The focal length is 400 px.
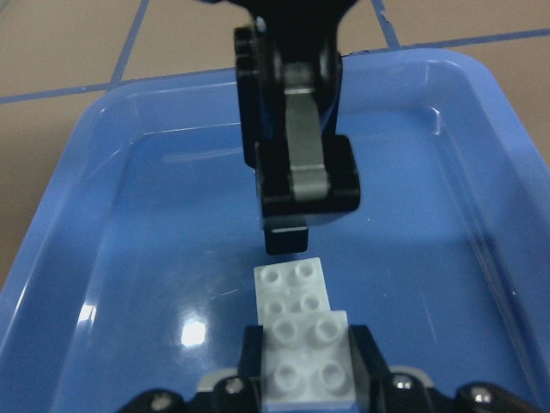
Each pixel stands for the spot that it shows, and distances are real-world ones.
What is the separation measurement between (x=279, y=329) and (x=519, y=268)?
0.119 m

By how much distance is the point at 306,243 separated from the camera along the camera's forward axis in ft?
0.682

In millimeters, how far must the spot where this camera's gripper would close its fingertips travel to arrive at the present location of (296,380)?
24

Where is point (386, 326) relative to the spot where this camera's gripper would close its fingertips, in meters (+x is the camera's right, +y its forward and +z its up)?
(0.039, 0.024, 0.002)

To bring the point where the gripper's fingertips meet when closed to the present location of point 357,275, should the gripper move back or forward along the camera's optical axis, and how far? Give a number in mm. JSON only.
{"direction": "forward", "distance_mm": 42}

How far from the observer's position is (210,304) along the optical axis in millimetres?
203

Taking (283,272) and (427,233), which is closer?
(283,272)

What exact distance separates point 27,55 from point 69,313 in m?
0.316

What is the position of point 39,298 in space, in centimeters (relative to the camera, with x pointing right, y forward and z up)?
(-11.4, 19.1, -4.4)

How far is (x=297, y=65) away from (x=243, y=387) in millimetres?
91

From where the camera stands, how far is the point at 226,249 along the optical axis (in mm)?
222

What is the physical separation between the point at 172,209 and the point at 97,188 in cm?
4.9

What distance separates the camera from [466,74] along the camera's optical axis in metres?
0.239

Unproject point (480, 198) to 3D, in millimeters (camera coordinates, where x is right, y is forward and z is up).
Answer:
(111, 217, 4)

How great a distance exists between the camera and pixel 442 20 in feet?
1.108

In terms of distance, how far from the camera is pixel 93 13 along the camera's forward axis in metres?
0.436

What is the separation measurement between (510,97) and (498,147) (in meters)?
0.088

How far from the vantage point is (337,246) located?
21.4cm

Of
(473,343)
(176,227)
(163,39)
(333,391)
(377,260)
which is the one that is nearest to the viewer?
(333,391)

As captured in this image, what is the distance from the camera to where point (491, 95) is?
8.87 inches

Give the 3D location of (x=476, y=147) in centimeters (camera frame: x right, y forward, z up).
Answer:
(11.2, 22.5, 3.3)

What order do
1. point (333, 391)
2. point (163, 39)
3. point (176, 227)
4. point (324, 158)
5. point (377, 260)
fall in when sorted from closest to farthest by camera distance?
1. point (324, 158)
2. point (333, 391)
3. point (377, 260)
4. point (176, 227)
5. point (163, 39)

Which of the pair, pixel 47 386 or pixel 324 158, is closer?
pixel 324 158

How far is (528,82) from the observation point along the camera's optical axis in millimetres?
277

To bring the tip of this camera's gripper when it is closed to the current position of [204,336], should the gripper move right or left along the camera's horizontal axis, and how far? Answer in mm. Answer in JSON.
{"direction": "left", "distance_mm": 46}

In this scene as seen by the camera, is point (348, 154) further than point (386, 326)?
No

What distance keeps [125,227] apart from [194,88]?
0.101 m
